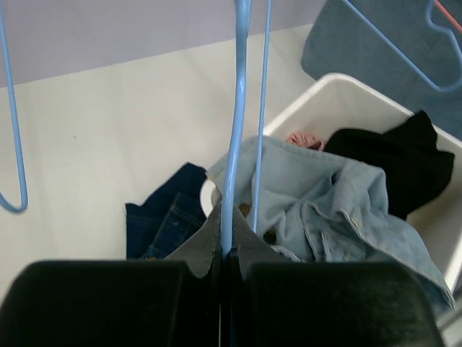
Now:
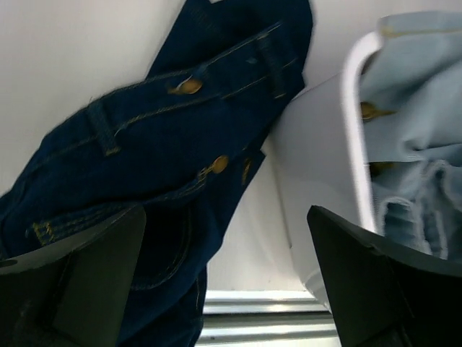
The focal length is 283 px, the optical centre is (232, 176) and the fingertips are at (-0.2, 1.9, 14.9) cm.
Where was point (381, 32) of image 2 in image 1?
[209, 179]
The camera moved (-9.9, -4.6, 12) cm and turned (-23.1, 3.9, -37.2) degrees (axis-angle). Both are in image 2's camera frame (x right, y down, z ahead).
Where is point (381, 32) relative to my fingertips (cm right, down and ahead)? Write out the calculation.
Match in image 1: (209, 179)
Lens distortion: small
Without the rotation = (209, 179) rotated by (23.1, -3.9, 37.2) degrees = (229, 44)
Parallax in x = 229 − 381 = -152 px
Pixels from centre = 229 − 232 = -3 px
Depth = (focal length × move right − pixels from centre × move ahead) ÷ parallax = (283 × (-9.9) − (-3) × 12) ÷ (-152) = (-2801.7 − (-36)) ÷ (-152) = -2765.7 ÷ (-152) = 18.2 cm
Right of the camera ≈ 9.8 cm
Down from the camera ≈ -9.4 cm
From the fingertips = (right, down, depth) − fingertips = (9.8, -9.4, 18.2) − (-0.2, 1.9, 14.9) = (10.0, -11.3, 3.3) cm
Between the fingers? no
